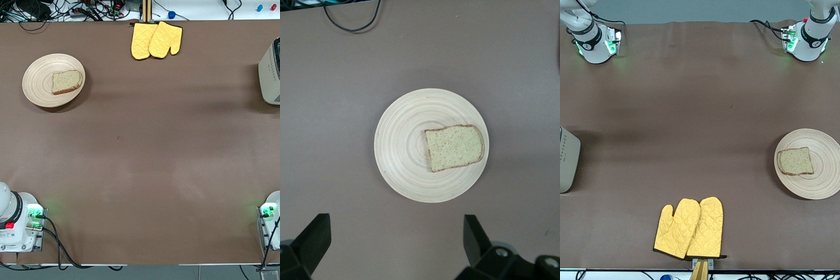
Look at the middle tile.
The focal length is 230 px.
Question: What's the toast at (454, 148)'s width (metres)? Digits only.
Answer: 0.143

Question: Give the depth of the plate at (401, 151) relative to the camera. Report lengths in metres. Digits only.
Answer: 0.622

